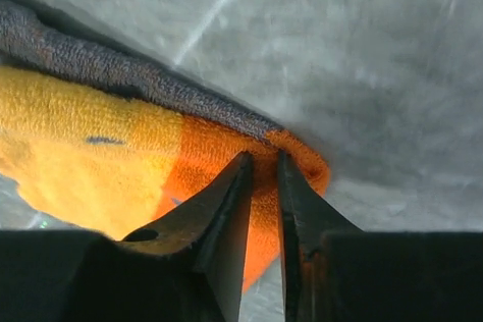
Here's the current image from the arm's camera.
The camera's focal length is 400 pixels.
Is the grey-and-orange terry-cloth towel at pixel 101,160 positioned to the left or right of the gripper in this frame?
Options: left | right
left

